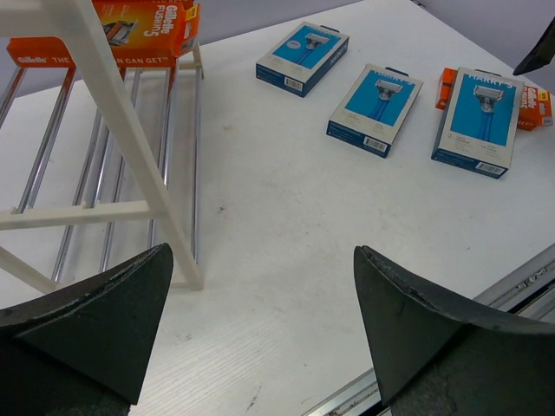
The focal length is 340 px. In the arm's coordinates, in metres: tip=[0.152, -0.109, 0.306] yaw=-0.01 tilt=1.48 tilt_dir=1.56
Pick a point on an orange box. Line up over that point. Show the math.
Orange box: pixel (143, 30)
Spot straight below the gripper: (264, 367)
Gap right in the picture ≈ -0.147 m
Gap up in the picture ≈ 0.312 m
Picture right, in the arm's axes = (cos(yaw), sin(yaw)) = (cos(-0.01), sin(-0.01)) = (1.000, -0.010)
Picture up, in the arm's axes = (-sin(yaw), cos(yaw)) = (0.010, 1.000)
Move = gap right · picture right + gap up · picture up = -0.147 · (1.000, -0.010) + 0.312 · (0.010, 1.000) = (-0.144, 0.313) m
New position = tip + move = (0.152, -0.109) + (-0.144, 0.313) = (0.008, 0.204) m
Distance to move = √((-0.144)² + 0.313²) = 0.345 m
Lined up before moving (within 0.02 m)? 0.345 ≥ 0.02, so no
